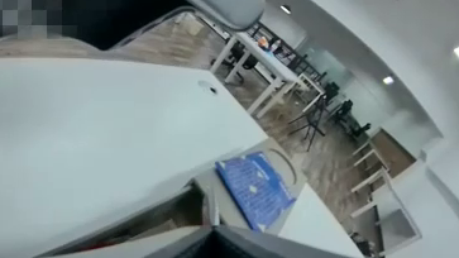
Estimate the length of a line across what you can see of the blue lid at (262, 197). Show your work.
Actual span: about 9.4 cm
Opposite edges: (239, 157), (276, 220)
Span in the image = sqrt((276 - 239)^2 + (220 - 157)^2) = 73 px
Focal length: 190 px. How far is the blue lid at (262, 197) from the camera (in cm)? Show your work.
Depth = focal length * actual span / span in the image = 190 * 9.4 / 73 = 24.5 cm
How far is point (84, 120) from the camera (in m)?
0.238
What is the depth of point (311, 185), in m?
2.237
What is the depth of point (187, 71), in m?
0.526
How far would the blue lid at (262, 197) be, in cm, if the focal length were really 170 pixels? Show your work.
Depth = focal length * actual span / span in the image = 170 * 9.4 / 73 = 21.9 cm
